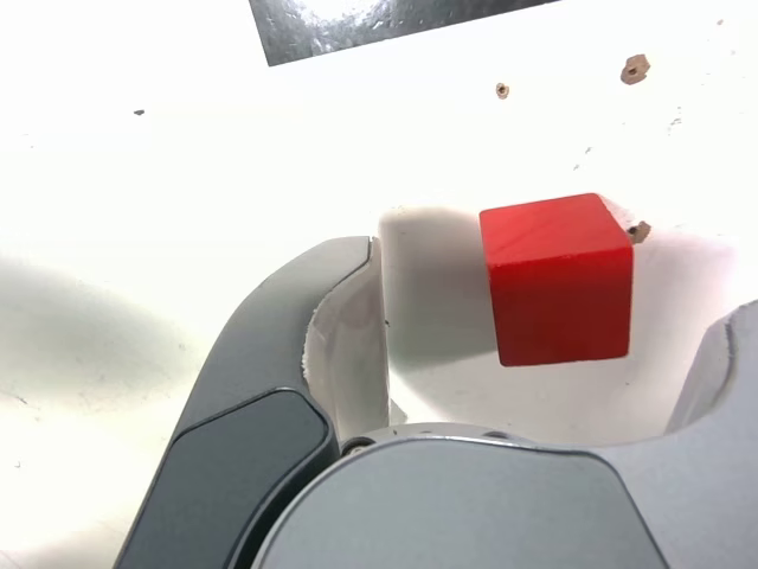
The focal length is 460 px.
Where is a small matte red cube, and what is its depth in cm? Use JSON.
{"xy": [554, 280], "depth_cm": 13.2}
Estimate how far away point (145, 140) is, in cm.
17.0
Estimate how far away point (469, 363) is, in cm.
20.5
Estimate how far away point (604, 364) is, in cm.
19.5
